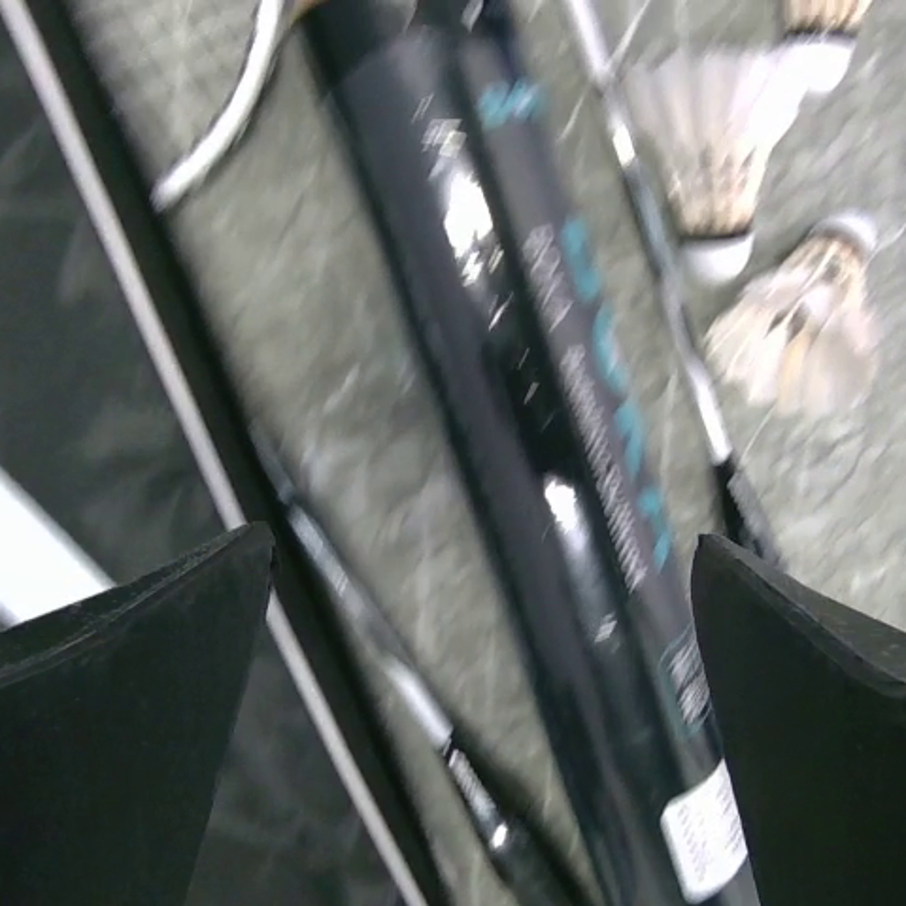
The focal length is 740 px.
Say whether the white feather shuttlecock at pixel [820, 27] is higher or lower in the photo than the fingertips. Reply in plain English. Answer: The white feather shuttlecock at pixel [820, 27] is higher in the photo.
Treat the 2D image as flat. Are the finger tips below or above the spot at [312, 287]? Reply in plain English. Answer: The finger tips appear below the spot at [312, 287] in the 2D image.
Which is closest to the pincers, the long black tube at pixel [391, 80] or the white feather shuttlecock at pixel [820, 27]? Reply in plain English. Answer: The long black tube.
